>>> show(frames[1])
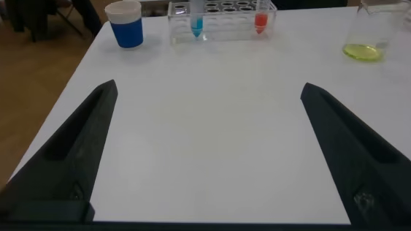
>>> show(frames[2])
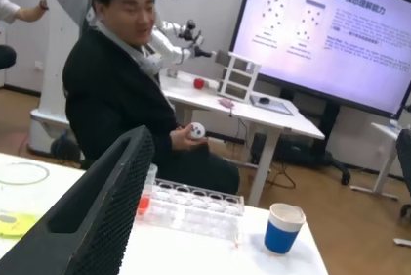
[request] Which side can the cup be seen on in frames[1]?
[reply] left
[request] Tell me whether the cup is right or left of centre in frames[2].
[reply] right
